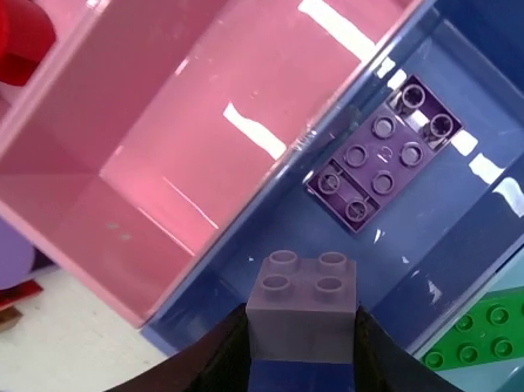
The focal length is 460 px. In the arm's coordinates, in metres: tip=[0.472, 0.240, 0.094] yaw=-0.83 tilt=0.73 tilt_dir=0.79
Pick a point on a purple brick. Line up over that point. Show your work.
Purple brick: pixel (301, 291)
Spot straight below the gripper: (302, 316)
Gap right in the image ≈ 0.001 m
Gap up in the image ≈ 0.010 m
Image right, in the arm's axes = (cos(yaw), sin(yaw)) = (cos(-0.83), sin(-0.83)) = (0.675, -0.738)
Image up, in the arm's axes = (-sin(yaw), cos(yaw)) = (0.738, 0.675)
Move = gap right × image right + gap up × image up = 0.001 × (0.675, -0.738) + 0.010 × (0.738, 0.675) = (0.008, 0.006) m
Goal = tip + move = (0.472, 0.240) + (0.008, 0.006) = (0.480, 0.246) m
Length of the move = √(0.008² + 0.006²) = 0.010 m
Already lined up (within 0.02 m)? 0.010 < 0.02, so yes
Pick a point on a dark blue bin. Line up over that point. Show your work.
Dark blue bin: pixel (522, 82)
Spot straight below the gripper: (302, 316)
Gap right in the image ≈ 0.087 m
Gap up in the image ≈ 0.086 m
Image right, in the arm's axes = (cos(yaw), sin(yaw)) = (cos(-0.83), sin(-0.83)) = (0.675, -0.738)
Image up, in the arm's axes = (-sin(yaw), cos(yaw)) = (0.738, 0.675)
Move = gap right × image right + gap up × image up = 0.087 × (0.675, -0.738) + 0.086 × (0.738, 0.675) = (0.122, -0.006) m
Goal = tip + move = (0.472, 0.240) + (0.122, -0.006) = (0.594, 0.234) m
Length of the move = √(0.122² + (-0.006)²) = 0.122 m
Already lined up (within 0.02 m)? 0.122 ≥ 0.02, so no
